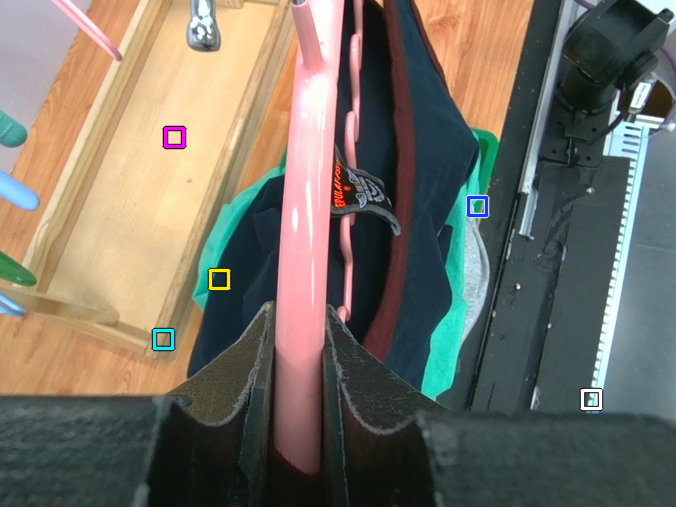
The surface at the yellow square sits 0.42 m from the camera.
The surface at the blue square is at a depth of 0.53 m.
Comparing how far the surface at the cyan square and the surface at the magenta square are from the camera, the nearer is the surface at the cyan square.
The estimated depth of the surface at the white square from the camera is 0.52 m.
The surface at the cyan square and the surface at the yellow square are 0.18 m apart.
